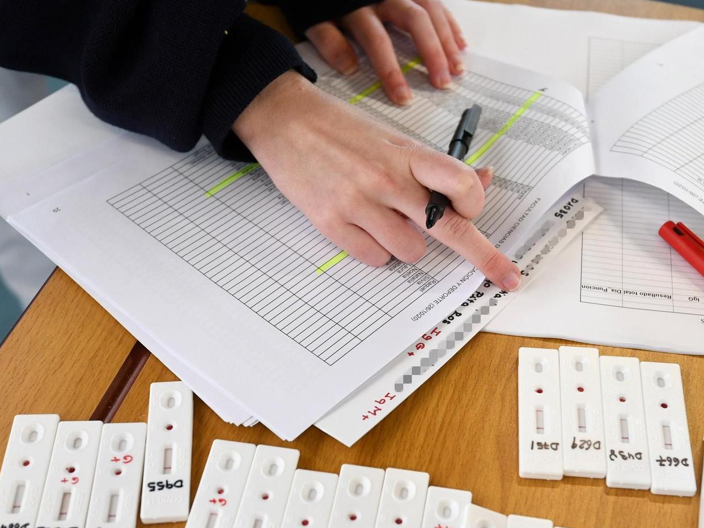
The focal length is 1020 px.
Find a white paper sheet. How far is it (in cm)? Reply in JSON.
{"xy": [268, 255], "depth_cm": 51.4}
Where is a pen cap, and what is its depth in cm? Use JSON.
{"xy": [699, 256], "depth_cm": 51.7}
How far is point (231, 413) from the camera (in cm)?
45.3
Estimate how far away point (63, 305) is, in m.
0.494
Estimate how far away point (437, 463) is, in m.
0.445
